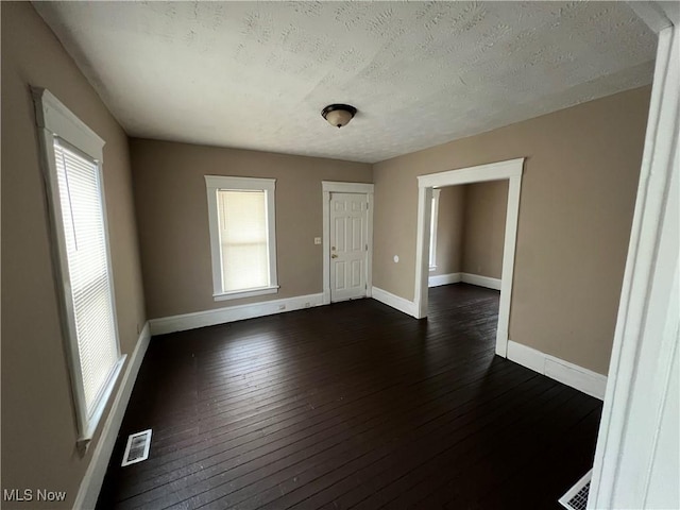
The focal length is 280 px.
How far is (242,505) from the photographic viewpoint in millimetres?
1597

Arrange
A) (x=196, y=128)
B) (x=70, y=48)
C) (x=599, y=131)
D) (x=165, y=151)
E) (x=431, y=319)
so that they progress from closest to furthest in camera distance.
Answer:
(x=70, y=48), (x=599, y=131), (x=196, y=128), (x=165, y=151), (x=431, y=319)

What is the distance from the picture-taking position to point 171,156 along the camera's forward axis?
11.9ft

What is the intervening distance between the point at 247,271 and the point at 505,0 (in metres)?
3.97

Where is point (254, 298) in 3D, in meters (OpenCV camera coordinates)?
(-1.32, 0.66, 4.37)

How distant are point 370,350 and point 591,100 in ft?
10.3

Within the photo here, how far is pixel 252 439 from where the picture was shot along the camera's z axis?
2.06 m

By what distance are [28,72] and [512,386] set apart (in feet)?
12.8

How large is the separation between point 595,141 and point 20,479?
3928 millimetres

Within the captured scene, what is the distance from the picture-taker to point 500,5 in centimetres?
132

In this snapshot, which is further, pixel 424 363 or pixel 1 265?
pixel 424 363

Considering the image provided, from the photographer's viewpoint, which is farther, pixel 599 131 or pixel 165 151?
pixel 165 151

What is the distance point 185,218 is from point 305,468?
3.26 m

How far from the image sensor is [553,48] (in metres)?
1.63

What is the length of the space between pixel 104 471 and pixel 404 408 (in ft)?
6.87

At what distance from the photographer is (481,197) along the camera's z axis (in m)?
6.30

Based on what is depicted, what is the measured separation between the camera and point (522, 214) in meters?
2.89

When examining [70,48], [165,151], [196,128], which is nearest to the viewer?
[70,48]

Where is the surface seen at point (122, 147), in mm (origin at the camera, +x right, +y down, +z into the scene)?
(-2323, -1153, 3027)

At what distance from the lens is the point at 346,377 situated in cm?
280

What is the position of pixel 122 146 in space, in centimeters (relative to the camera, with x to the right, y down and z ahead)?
(-232, -117, 303)

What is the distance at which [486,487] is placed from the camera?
169 centimetres

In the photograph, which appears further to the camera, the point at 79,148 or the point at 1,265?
the point at 79,148
